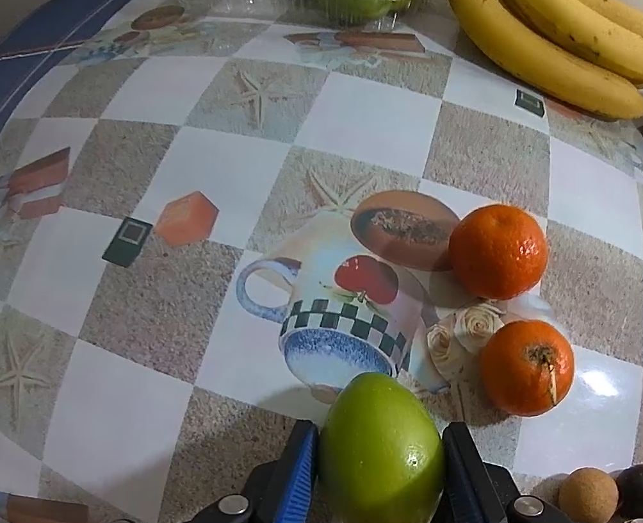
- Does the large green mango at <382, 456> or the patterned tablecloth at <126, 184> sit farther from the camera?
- I think the patterned tablecloth.
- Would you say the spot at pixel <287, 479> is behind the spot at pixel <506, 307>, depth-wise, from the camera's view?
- No.
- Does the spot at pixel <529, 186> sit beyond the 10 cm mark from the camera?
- Yes.
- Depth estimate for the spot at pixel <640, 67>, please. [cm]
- The camera is 17.8 cm from the spot at pixel <640, 67>.
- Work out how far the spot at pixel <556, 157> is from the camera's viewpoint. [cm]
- Its depth is about 19.3 cm.
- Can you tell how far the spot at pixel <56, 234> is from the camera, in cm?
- About 18.3 cm from the camera.
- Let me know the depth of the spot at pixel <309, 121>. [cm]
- Roughly 20.4 cm.
